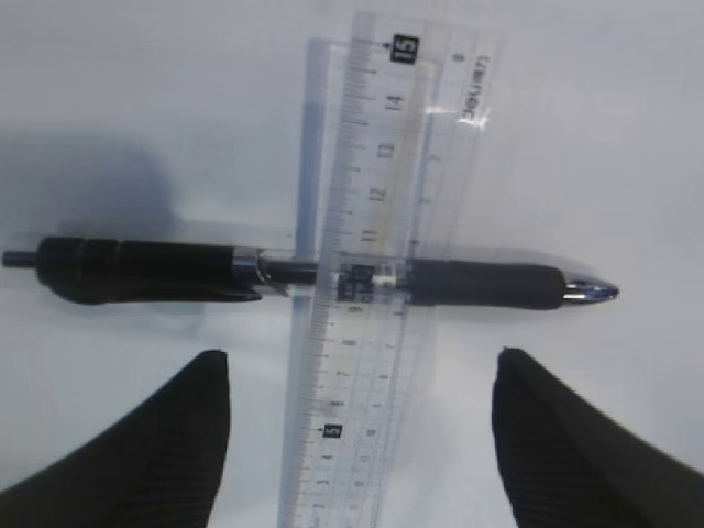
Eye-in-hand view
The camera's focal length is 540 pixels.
Prompt: Which is horizontally closer to the image's left edge, the pen located at (86, 270) or the ruler located at (411, 112)?
Response: the pen

Prompt: Which way should the pen located at (86, 270) slide to reach the farther side edge of the photo, right or left?
Response: right

Prompt: Which has less clearance from the photo's top edge, the ruler located at (411, 112) or the pen located at (86, 270)?
Response: the ruler

Prompt: If this image loads line by line from the top down, which of the pen located at (86, 270) or the ruler located at (411, 112) appears on screen first?
Response: the ruler

